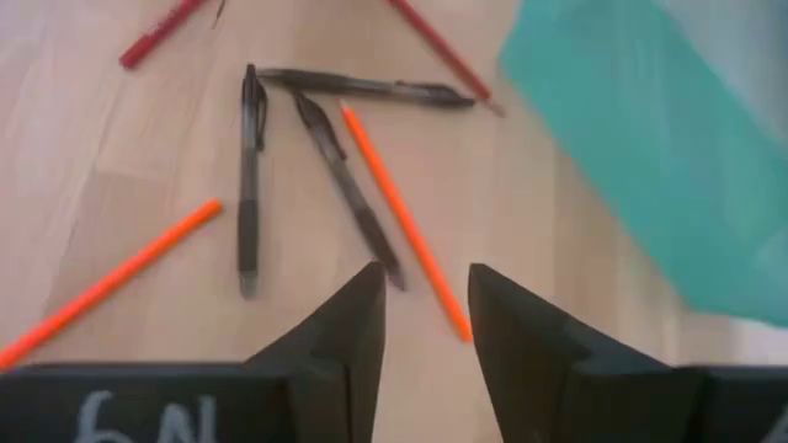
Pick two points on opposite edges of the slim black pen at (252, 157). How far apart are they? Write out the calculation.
True size ≈ 13.5 cm
Edge pixels: (248, 297), (255, 74)
Apparent size = √((255 − 248)² + (297 − 74)²) = 223 px
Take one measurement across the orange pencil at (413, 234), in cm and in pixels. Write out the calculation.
True size ≈ 16.9 cm
Edge pixels: (341, 99), (469, 339)
Apparent size = √((469 − 341)² + (339 − 99)²) = 272 px
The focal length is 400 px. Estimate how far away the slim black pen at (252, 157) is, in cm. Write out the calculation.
Distance = focal length × true size ÷ apparent size = 400 × 13.5 ÷ 223 = 24.2 cm
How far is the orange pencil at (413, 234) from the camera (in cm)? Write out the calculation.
Distance = focal length × true size ÷ apparent size = 400 × 16.9 ÷ 272 = 24.9 cm
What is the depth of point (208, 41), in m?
0.252
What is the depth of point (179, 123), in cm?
23.6
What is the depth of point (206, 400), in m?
0.034
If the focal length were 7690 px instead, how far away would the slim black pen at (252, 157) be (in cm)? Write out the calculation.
Distance = focal length × true size ÷ apparent size = 7690 × 13.5 ÷ 223 = 465.5 cm
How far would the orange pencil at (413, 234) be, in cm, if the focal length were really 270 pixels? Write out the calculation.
Distance = focal length × true size ÷ apparent size = 270 × 16.9 ÷ 272 = 16.8 cm
